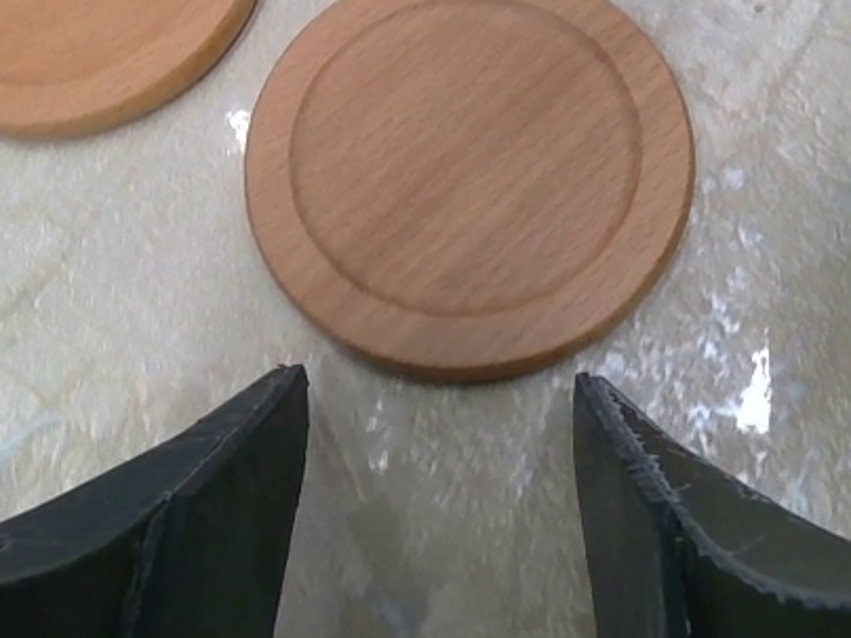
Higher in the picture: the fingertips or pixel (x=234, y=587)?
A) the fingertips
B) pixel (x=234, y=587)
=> A
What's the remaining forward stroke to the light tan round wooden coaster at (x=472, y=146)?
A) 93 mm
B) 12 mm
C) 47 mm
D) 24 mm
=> C
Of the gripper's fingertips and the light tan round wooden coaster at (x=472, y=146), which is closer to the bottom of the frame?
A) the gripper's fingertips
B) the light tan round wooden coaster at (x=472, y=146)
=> A
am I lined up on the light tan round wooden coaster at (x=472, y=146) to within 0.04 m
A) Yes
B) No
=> A
